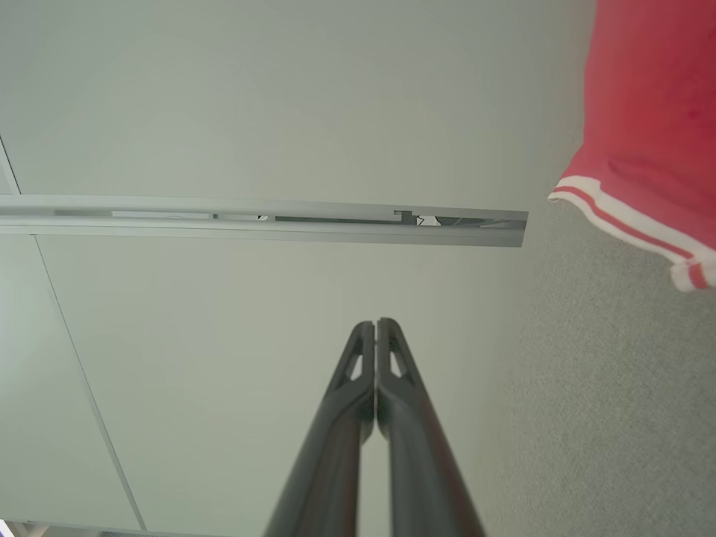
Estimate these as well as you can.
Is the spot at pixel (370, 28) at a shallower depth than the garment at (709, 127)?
No.
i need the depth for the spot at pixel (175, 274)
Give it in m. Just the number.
0.766
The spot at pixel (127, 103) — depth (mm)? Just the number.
661
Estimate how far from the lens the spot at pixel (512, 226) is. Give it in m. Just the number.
0.690
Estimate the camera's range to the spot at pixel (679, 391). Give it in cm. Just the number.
15.8
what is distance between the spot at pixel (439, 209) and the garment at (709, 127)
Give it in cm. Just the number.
58.9
